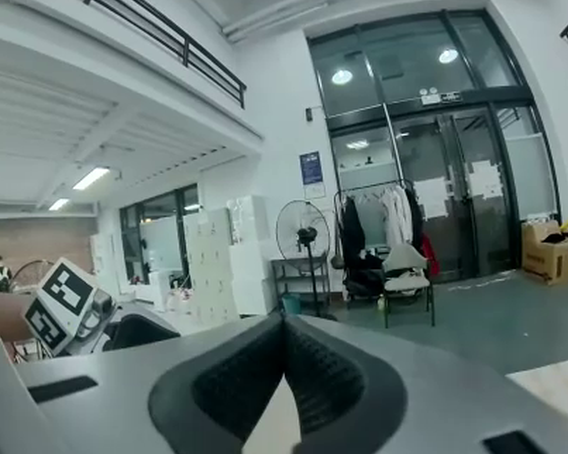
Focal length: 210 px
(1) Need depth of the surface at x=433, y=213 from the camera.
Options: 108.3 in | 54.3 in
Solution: 108.3 in
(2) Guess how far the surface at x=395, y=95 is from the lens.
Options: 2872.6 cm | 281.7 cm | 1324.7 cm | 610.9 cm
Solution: 281.7 cm
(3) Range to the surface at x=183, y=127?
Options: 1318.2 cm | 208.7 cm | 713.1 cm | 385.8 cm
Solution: 208.7 cm
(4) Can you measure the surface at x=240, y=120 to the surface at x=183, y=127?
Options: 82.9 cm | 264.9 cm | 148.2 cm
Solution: 82.9 cm
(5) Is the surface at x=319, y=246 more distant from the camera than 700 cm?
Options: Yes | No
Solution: No
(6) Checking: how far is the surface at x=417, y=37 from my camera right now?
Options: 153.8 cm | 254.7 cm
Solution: 254.7 cm
